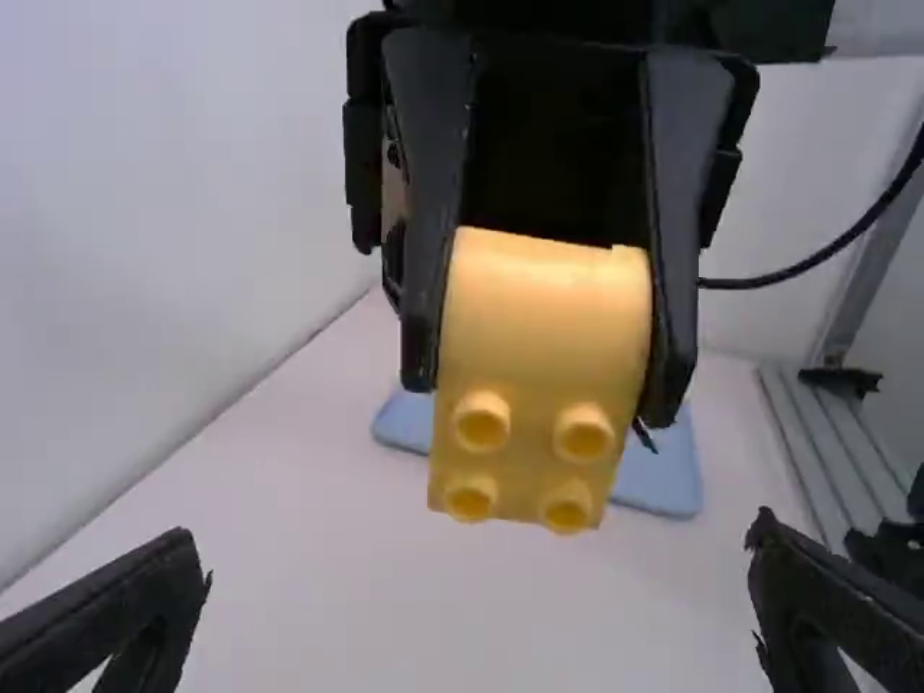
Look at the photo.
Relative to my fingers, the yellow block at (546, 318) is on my right.
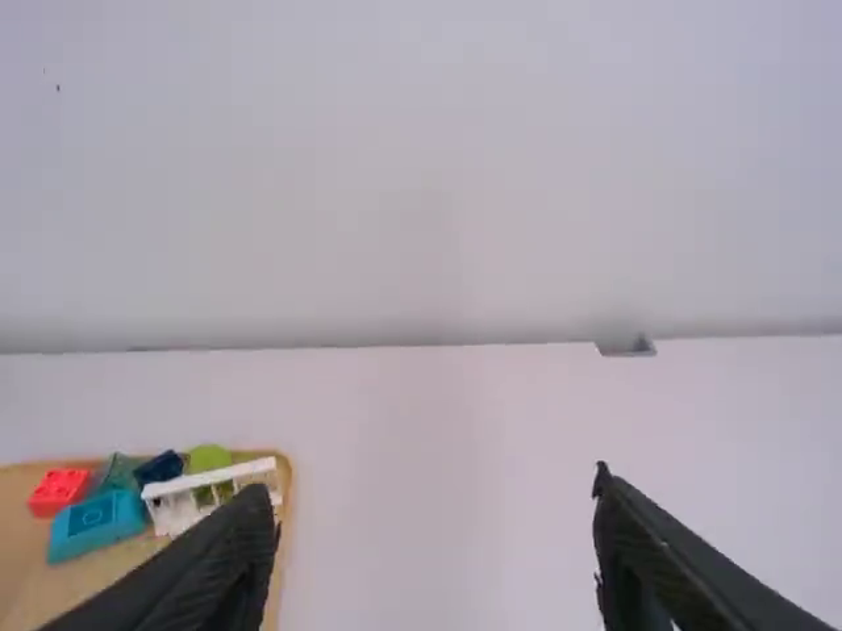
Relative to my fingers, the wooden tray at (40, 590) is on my left.
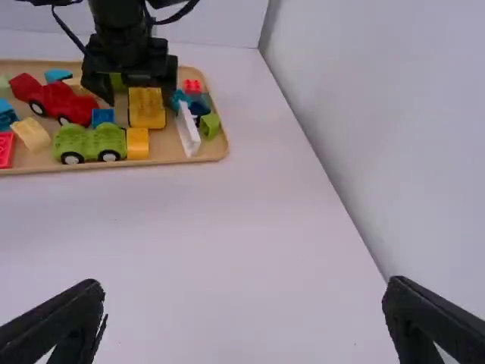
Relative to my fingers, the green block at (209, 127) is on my left.
